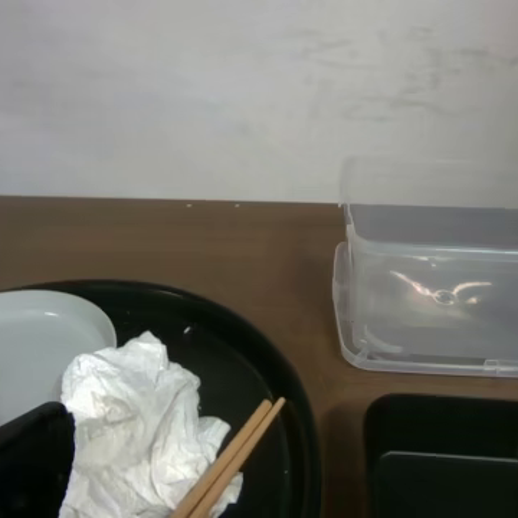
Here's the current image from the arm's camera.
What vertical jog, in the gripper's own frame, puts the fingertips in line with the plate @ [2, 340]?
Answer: down: 0.137 m
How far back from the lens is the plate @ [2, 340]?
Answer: 0.361 m
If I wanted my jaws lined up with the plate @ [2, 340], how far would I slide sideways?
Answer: left: 0.228 m
